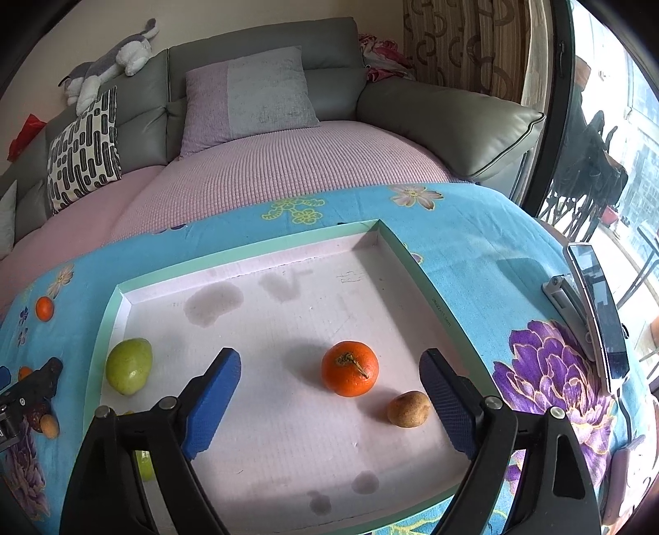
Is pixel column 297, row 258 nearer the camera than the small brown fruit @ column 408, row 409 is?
No
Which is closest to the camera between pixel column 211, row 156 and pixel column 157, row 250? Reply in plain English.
It looks like pixel column 157, row 250 is nearer.
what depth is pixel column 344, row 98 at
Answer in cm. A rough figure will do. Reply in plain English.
Depth: 69 cm.
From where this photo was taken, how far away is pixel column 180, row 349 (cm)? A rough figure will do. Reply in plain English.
18 cm from the camera.
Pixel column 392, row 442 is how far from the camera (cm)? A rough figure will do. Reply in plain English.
About 13 cm.
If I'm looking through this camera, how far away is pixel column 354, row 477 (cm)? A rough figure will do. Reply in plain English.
It's roughly 11 cm from the lens.
